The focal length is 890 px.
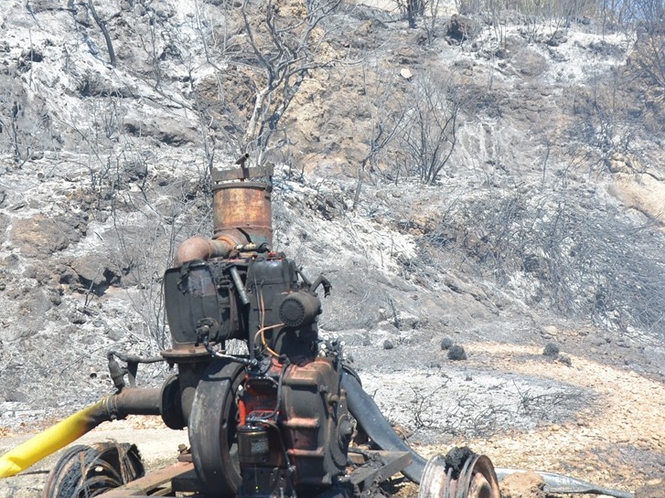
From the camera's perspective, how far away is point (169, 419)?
204 inches

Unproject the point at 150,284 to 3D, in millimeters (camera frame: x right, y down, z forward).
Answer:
(-2579, 505, 12580)

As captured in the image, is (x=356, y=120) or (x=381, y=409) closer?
(x=381, y=409)

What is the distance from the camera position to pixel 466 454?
4.86m

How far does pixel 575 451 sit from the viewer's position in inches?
283

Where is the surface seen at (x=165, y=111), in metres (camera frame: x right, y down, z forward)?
(-3.52, -2.89, 18.63)

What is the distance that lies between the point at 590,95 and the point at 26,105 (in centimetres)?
1541

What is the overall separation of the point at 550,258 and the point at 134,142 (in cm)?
863

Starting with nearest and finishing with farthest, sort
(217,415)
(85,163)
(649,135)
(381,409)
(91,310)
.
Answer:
1. (217,415)
2. (381,409)
3. (91,310)
4. (85,163)
5. (649,135)

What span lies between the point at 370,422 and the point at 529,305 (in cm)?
1222

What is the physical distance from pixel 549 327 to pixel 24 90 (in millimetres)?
10756

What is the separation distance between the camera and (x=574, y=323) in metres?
16.4

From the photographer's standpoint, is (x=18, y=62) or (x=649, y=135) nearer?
(x=18, y=62)

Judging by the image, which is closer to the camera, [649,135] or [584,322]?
[584,322]

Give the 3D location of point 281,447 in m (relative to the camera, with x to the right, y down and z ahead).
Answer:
(-0.27, 1.02, 4.63)

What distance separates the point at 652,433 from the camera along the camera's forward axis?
27.4 ft

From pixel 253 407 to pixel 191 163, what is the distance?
38.7 feet

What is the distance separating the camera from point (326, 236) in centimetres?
1610

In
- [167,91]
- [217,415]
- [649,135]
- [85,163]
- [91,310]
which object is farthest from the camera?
[649,135]

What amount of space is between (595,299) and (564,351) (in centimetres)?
467

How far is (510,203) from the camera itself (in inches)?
759

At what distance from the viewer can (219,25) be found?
22.5 metres

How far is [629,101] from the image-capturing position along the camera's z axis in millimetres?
24900
